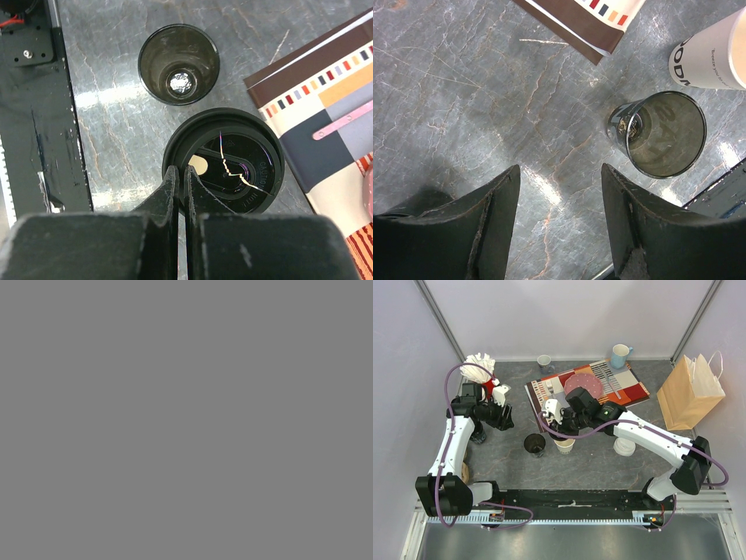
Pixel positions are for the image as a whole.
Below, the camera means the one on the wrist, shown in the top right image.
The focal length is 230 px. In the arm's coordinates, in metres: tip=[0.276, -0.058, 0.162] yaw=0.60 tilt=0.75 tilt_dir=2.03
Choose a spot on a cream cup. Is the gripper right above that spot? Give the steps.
Cream cup: at (717, 55)
Going straight down, the gripper lands at: (546, 138)
Error right in the picture ≈ 0.164 m
Error up in the picture ≈ 0.090 m
Picture right, in the arm's axes = (cos(yaw), sin(yaw)) = (cos(0.60), sin(0.60)) = (0.825, 0.565)
Picture up, in the arm's axes = (-sin(yaw), cos(yaw)) = (-0.565, 0.825)
Move = error right · picture right + error up · picture up = 0.164 · (0.825, 0.565) + 0.090 · (-0.565, 0.825) = (0.084, 0.167) m
New position = tip + move = (0.276, -0.058) + (0.084, 0.167) = (0.360, 0.109) m
Distance to move = √(0.084² + 0.167²) = 0.187 m
Lined up (within 0.02 m)? 0.187 ≥ 0.02, so no
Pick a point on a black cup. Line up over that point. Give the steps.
Black cup: at (664, 137)
Going straight down, the gripper lands at: (546, 138)
Error right in the picture ≈ 0.145 m
Error up in the picture ≈ 0.004 m
Picture right, in the arm's axes = (cos(yaw), sin(yaw)) = (cos(0.60), sin(0.60)) = (0.825, 0.565)
Picture up, in the arm's axes = (-sin(yaw), cos(yaw)) = (-0.565, 0.825)
Move = error right · picture right + error up · picture up = 0.145 · (0.825, 0.565) + 0.004 · (-0.565, 0.825) = (0.117, 0.085) m
New position = tip + move = (0.276, -0.058) + (0.117, 0.085) = (0.393, 0.027) m
Distance to move = √(0.117² + 0.085²) = 0.145 m
Lined up already (within 0.02 m)? 0.145 ≥ 0.02, so no
